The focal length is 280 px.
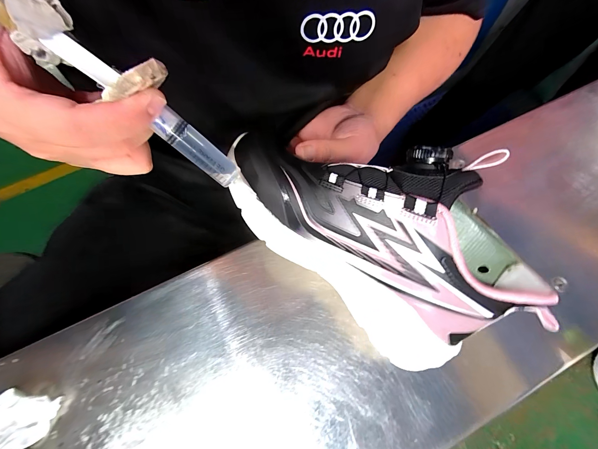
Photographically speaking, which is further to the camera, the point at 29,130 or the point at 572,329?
the point at 572,329

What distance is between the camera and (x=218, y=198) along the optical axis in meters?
0.440

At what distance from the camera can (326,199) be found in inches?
7.44

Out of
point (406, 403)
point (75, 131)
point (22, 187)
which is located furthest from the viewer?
point (22, 187)

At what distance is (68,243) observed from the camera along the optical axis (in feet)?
1.104

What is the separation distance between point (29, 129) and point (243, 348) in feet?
0.705

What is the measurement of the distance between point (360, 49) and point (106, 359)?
35.2 cm

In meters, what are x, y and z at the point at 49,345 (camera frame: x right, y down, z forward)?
(-0.229, 0.112, 0.254)

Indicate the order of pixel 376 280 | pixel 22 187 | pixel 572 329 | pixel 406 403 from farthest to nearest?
pixel 22 187, pixel 572 329, pixel 406 403, pixel 376 280

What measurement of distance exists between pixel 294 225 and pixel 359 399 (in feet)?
0.538

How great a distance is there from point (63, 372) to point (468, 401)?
0.355 metres

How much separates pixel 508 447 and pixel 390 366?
13.0 centimetres

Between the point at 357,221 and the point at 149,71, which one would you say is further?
the point at 357,221

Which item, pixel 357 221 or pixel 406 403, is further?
pixel 406 403

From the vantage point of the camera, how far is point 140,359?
0.249 meters

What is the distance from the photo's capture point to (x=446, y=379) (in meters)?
0.240

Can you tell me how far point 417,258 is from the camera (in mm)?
180

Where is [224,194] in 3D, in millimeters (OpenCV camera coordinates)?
(-119, -47, 444)

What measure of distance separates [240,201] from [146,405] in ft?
0.637

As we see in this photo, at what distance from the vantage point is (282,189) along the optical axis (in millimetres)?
196

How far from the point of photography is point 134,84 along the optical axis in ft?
0.430

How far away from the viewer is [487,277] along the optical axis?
182 mm

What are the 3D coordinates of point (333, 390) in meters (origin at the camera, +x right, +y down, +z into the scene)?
(0.030, 0.145, 0.240)
